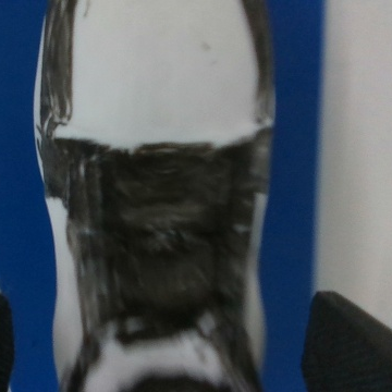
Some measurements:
Q1. Is the gap between the fingertips and the shoe @ (x=156, y=129) smaller than 7 cm?
A1. Yes

